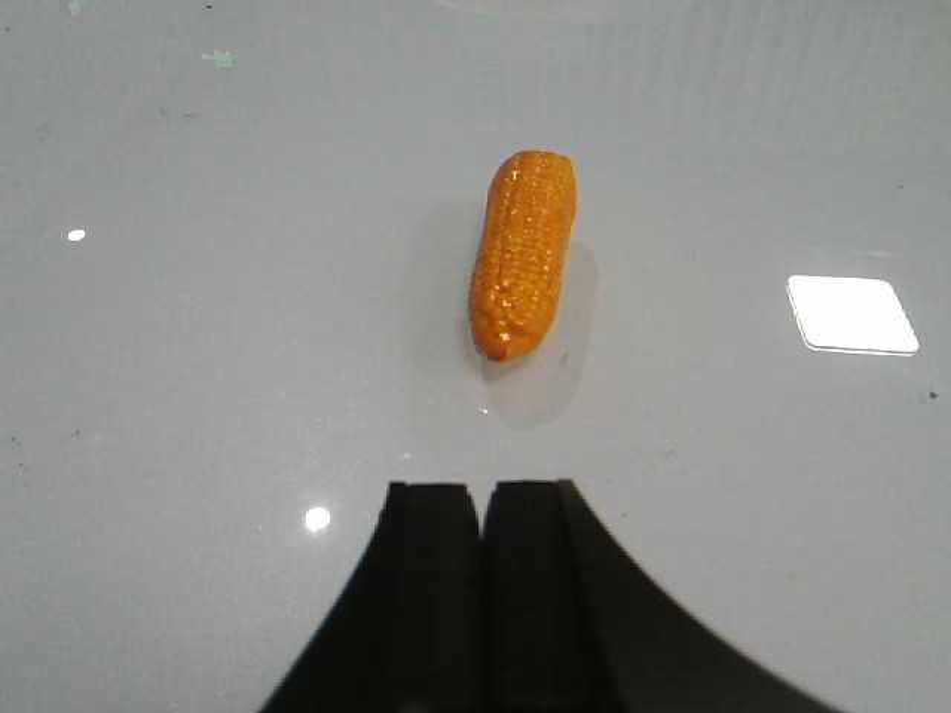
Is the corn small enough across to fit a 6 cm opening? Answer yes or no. Yes.
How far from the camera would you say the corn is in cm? 33
